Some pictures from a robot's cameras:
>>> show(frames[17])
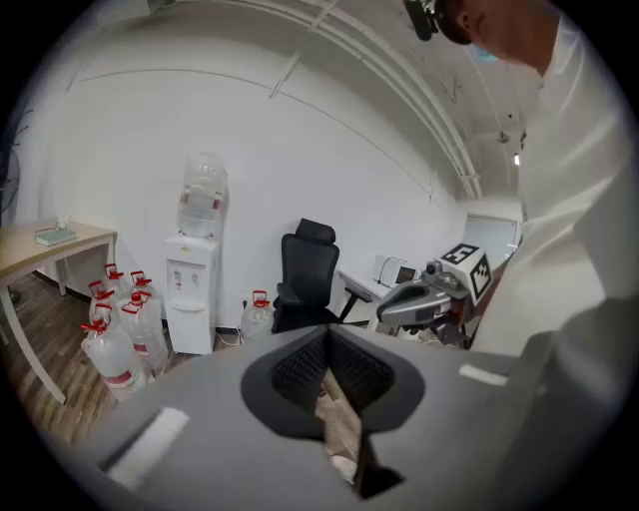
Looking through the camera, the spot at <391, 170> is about 149.6 cm away.
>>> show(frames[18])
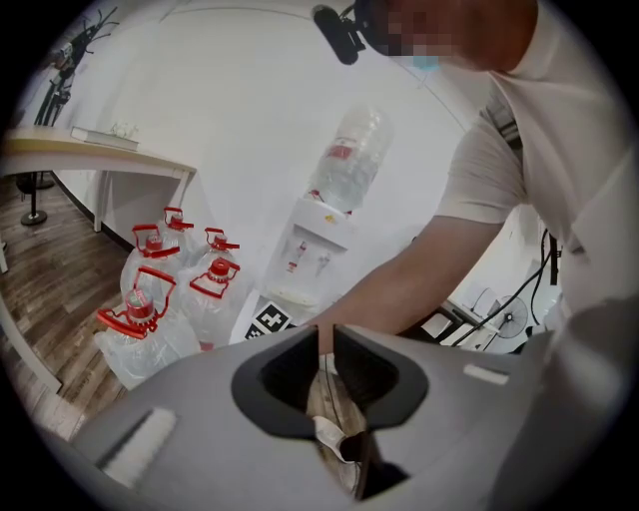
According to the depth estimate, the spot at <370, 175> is 59.1 cm from the camera.
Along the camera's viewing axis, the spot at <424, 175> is 82.3 cm out.
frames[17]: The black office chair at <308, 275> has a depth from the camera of 120.8 cm.
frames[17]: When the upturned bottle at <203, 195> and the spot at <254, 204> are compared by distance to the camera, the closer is the upturned bottle at <203, 195>.
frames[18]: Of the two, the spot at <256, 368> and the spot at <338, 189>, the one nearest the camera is the spot at <256, 368>.
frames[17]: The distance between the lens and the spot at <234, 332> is 114.7 cm.
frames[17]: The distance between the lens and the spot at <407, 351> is 6.8 cm.
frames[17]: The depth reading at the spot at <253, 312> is 104.0 cm.
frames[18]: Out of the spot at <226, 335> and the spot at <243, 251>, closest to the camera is the spot at <226, 335>.
